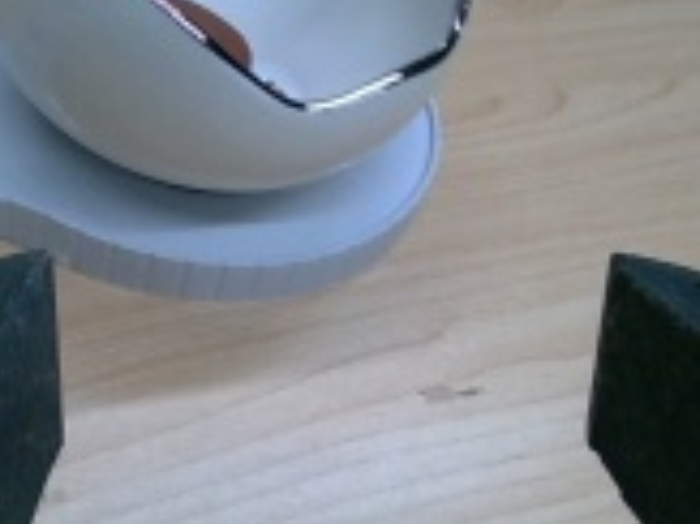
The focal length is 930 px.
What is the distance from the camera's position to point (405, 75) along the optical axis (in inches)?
9.07

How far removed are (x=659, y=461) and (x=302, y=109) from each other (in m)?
0.140

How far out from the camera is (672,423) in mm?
90

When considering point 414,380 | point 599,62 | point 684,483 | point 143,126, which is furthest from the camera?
point 599,62

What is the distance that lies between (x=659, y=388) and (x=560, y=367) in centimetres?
19.5

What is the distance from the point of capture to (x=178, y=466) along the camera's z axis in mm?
220

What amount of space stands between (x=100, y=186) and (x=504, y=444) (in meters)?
0.131

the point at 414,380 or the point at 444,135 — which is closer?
the point at 414,380

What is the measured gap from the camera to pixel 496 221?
0.320 m

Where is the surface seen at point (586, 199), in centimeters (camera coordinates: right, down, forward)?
(8.2, -2.2, 34.2)

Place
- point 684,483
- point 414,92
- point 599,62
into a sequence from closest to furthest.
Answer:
point 684,483 < point 414,92 < point 599,62

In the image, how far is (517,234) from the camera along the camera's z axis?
0.318 metres

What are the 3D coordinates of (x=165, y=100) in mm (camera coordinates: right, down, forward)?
(-42, -36, 207)

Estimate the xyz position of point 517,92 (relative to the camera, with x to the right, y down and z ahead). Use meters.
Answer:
(0.065, -0.067, 0.376)

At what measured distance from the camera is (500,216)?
0.321 metres

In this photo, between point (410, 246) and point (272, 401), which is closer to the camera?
point (272, 401)

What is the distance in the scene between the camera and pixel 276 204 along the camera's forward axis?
0.893ft

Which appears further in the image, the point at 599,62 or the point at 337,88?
the point at 599,62

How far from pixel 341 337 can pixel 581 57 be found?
208 mm

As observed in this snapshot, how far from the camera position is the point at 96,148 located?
0.749 ft

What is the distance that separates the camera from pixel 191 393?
0.236 meters

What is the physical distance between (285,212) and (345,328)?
0.038m

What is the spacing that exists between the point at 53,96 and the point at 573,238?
184 millimetres
